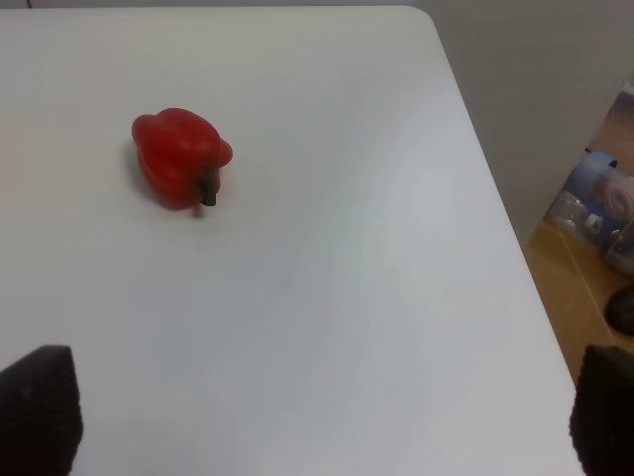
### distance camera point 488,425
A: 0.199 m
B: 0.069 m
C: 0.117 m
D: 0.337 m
D

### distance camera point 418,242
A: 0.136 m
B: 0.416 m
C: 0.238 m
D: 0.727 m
B

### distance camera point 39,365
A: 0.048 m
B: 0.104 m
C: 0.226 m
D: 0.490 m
B

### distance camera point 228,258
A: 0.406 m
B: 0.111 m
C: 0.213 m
A

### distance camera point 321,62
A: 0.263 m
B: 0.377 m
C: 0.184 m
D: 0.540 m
D

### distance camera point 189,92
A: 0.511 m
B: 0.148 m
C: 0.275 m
A

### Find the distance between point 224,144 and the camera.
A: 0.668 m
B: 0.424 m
B

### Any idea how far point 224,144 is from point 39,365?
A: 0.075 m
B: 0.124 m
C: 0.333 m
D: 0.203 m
C

